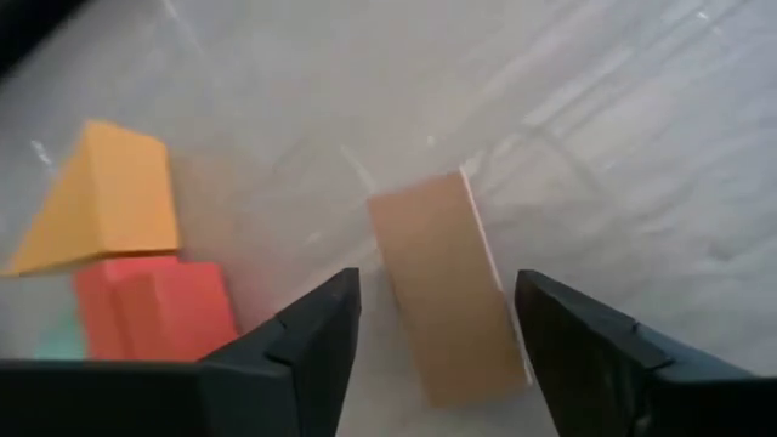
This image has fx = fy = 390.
From the gripper camera's point of view, where exactly is the yellow wedge? Please answer with x, y, z in inches using the axes x right, y down, z forward. -> (-3.5, -0.3, 4.8)
